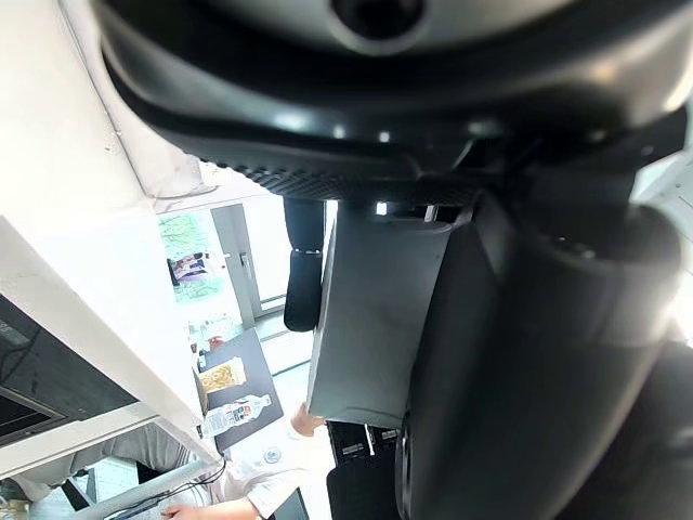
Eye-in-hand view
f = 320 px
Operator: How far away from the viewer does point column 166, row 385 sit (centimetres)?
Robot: Somewhere near 47.0 centimetres.
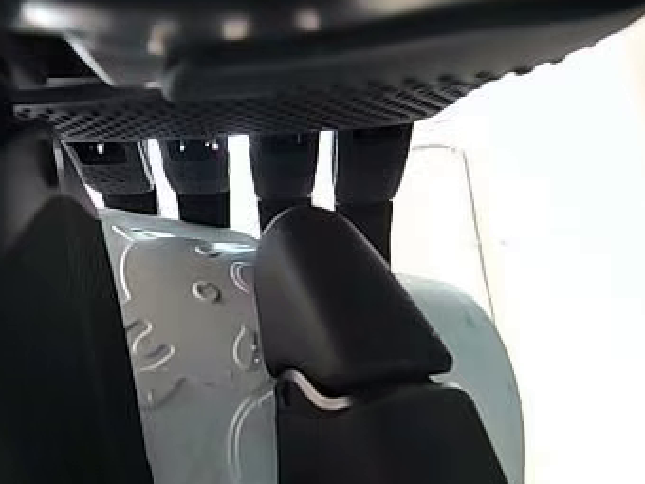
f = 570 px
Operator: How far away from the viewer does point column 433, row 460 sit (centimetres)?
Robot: Somewhere near 6.1 centimetres.
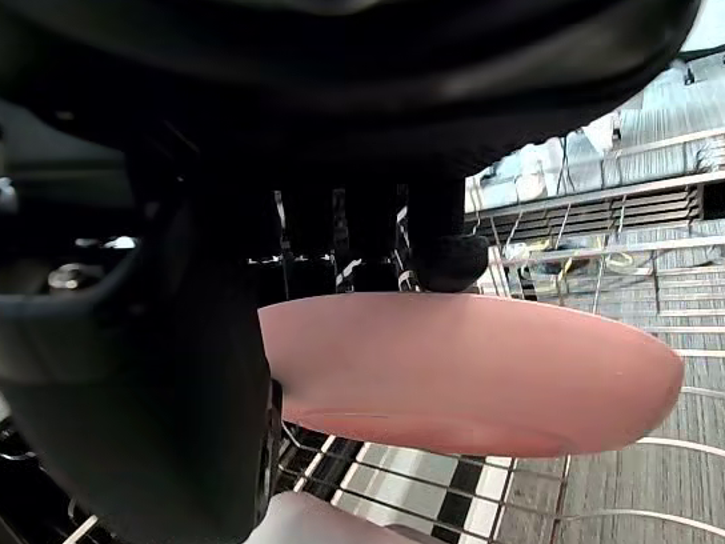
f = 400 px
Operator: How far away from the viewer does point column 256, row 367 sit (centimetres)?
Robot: Somewhere near 6.8 centimetres.
